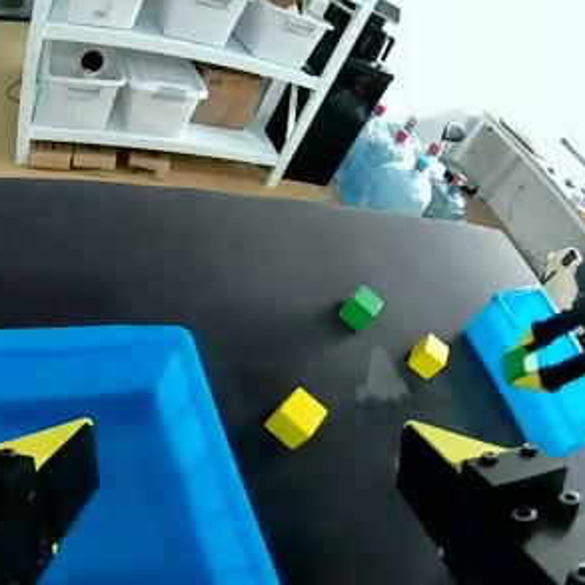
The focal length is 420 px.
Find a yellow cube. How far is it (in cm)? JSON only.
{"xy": [300, 414], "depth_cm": 29.4}
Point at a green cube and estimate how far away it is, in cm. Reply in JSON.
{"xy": [362, 306], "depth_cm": 40.4}
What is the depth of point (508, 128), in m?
2.346
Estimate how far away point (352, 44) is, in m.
1.434
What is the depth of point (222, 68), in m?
1.502
